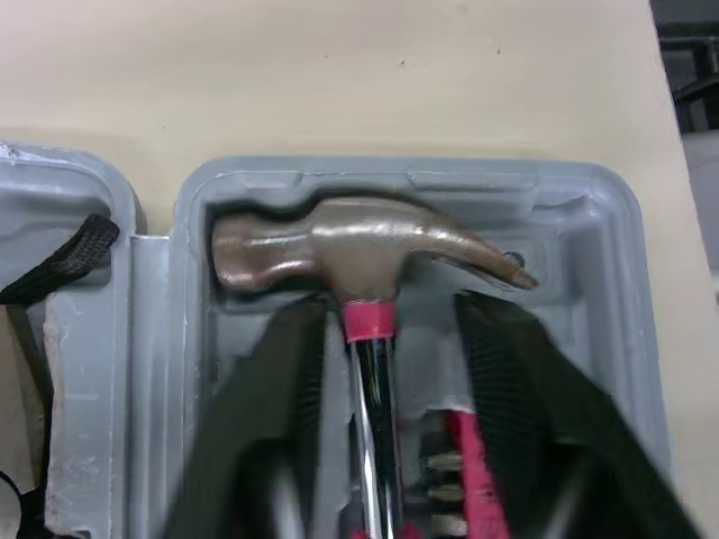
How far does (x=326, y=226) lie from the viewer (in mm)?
105

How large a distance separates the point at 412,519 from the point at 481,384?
0.151 ft

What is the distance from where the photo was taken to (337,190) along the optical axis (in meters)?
0.111

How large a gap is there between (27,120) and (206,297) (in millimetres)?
82

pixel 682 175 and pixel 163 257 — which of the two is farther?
pixel 682 175

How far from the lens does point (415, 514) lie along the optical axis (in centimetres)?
11.1

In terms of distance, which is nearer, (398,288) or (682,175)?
(398,288)

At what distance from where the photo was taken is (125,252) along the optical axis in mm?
105

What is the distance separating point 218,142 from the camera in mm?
131

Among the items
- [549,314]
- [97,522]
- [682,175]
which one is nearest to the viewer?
[97,522]

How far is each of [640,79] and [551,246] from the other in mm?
75

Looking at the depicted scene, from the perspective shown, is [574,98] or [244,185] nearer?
[244,185]

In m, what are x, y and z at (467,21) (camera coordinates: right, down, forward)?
(0.036, -0.084, 0.145)

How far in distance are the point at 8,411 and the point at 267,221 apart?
73 mm

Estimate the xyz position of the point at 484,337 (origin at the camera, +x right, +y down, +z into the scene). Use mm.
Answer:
(25, 13, 87)

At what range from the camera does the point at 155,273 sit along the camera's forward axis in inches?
4.11

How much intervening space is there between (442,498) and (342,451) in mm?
28

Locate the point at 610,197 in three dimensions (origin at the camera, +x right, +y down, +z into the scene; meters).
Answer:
(0.067, -0.020, 0.117)

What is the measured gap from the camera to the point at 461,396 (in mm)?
109

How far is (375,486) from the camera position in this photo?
102 millimetres

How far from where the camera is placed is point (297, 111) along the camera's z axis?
0.135 m

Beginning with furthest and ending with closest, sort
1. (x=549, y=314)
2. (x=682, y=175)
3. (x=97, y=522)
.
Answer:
(x=682, y=175) → (x=549, y=314) → (x=97, y=522)
